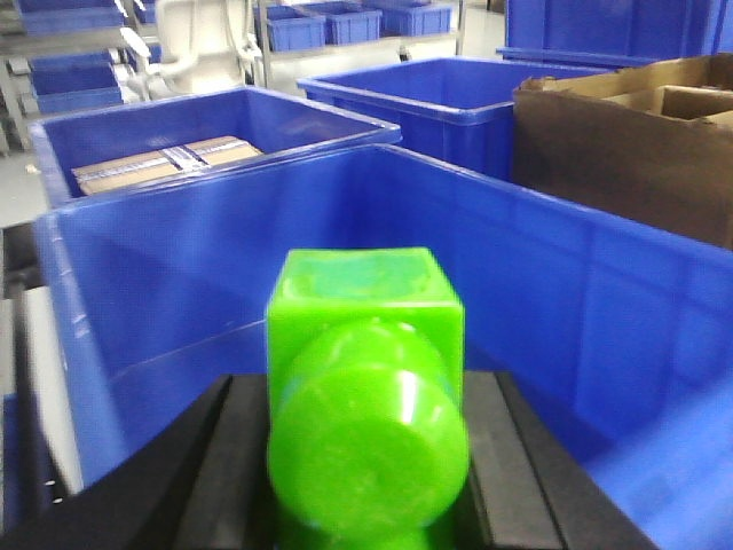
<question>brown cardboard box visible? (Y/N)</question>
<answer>Y</answer>
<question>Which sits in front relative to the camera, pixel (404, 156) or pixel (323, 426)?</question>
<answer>Pixel (323, 426) is closest.</answer>
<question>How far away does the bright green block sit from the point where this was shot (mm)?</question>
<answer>The bright green block sits about 76 millimeters away.</answer>
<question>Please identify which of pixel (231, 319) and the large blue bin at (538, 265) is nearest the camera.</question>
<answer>Should be the large blue bin at (538, 265).</answer>
